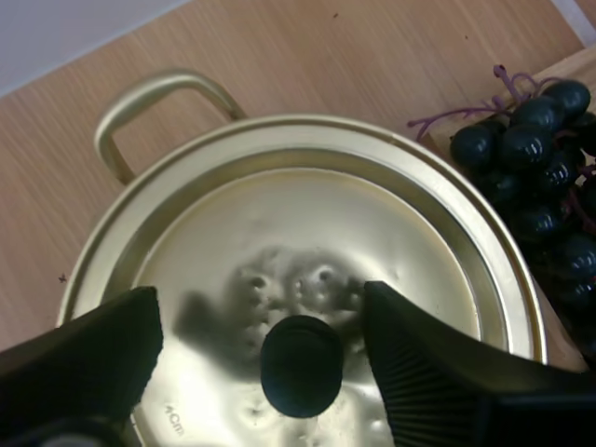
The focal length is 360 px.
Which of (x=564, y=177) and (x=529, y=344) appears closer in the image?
(x=529, y=344)

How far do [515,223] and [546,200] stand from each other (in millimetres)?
16

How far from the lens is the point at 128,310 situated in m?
0.100

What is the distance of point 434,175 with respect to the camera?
0.446 ft

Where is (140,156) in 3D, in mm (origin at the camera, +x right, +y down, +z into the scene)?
(-96, -38, 209)

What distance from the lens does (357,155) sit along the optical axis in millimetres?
135

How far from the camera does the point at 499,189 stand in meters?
0.166

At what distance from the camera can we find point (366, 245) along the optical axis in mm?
135

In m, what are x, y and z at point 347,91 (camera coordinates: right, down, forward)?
(0.026, -0.078, 0.215)

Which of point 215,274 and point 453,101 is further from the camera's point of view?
point 453,101

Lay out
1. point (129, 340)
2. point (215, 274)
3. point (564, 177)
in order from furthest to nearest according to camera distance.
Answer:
point (564, 177) > point (215, 274) > point (129, 340)

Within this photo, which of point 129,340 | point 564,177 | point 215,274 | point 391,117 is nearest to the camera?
point 129,340

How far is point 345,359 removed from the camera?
0.410ft

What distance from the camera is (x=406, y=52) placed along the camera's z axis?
0.218 meters

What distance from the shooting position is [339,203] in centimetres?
13.6

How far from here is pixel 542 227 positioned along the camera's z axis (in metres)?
0.160

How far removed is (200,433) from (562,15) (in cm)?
29.4

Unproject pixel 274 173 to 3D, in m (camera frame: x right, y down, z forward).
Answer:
(-0.011, -0.018, 0.134)

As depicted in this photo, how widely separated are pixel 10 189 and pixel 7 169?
12 millimetres

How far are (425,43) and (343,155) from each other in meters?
0.132

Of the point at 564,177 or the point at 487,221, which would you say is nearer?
the point at 487,221

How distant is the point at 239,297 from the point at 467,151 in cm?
12.0

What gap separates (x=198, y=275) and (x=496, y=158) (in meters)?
0.137
